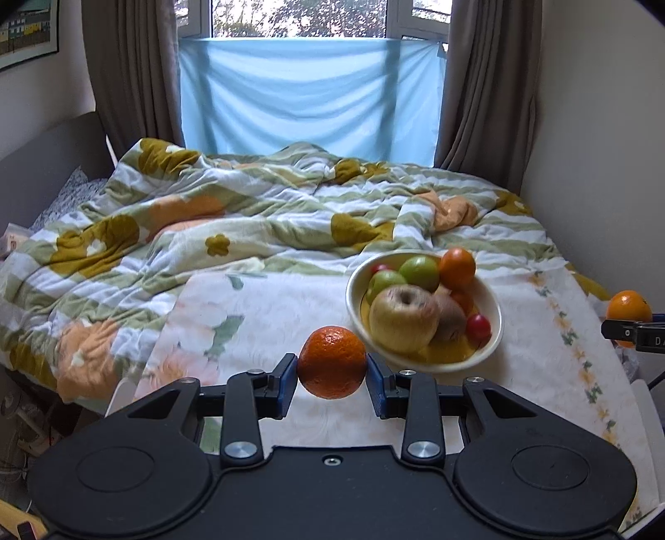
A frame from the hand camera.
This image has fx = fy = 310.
Relative to the cream bowl located at (486, 300), is steering to the right a move toward or away from it? Answer: toward
After a top-bottom mirror of this image, would the part of the cream bowl located at (486, 300) sit in the left or right half? Answer: right
What sign is the cloth located at (488, 111)'s horizontal offset from centre if rightward counts as positive, negative or positive? Answer: positive
Of two statements, 'the cloth located at (488, 111) is left of the centre' and 'the cloth located at (488, 111) is right of the centre', which is false, the second or the first? Answer: the first
